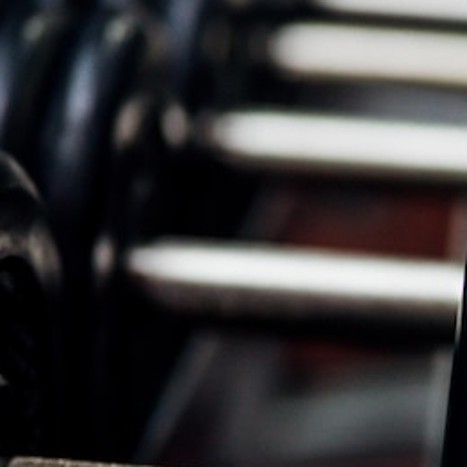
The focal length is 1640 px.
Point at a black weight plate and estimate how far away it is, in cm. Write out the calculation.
Location: (100, 196)
Opposite edges: (107, 11), (111, 450)
Size in the image = sqrt((111 - 107)**2 + (450 - 11)**2) = 439 px
Real size ~ 15.6 cm
Depth = focal length * real size / size in the image = 1640 * 15.6 / 439 = 58.3 cm
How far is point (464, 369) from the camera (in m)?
0.44
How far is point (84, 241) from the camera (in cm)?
57.6
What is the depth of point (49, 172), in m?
0.57
